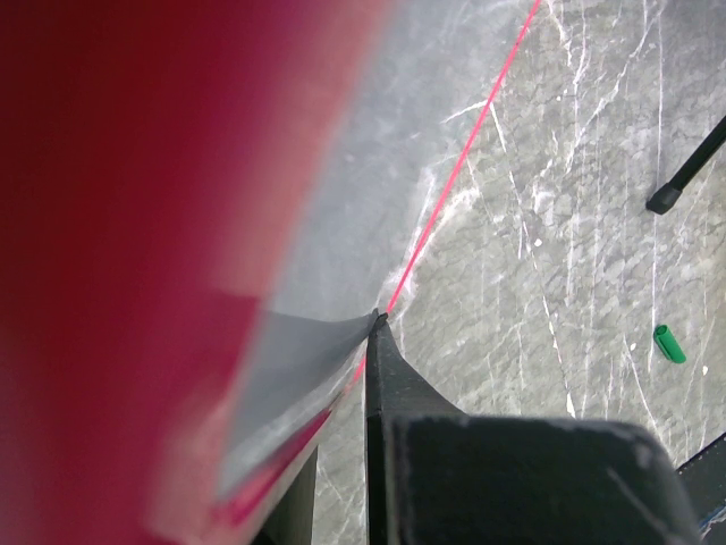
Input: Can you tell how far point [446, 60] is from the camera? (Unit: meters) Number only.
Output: 0.317
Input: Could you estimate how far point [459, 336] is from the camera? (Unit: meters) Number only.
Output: 0.326
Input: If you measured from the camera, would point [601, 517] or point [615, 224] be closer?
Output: point [601, 517]
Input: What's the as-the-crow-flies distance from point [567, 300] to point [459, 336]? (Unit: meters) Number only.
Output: 0.109
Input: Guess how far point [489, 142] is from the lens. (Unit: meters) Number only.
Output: 0.336
